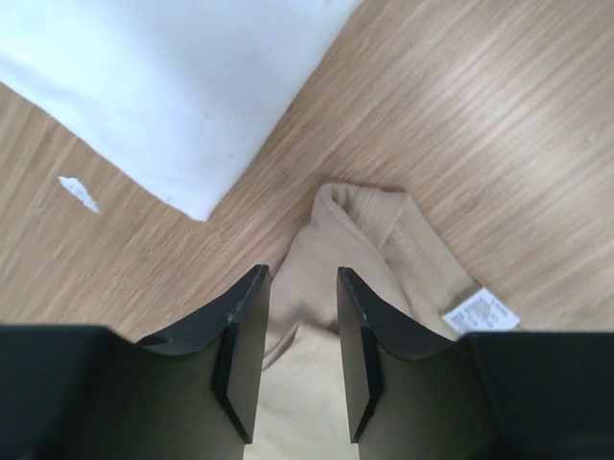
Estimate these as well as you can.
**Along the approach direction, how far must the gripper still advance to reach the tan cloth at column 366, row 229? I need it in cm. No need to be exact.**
approximately 5 cm

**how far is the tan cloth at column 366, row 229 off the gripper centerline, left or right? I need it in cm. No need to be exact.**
right: 3 cm

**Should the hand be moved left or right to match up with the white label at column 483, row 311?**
right

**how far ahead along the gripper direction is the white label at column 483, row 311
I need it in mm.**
approximately 16 mm

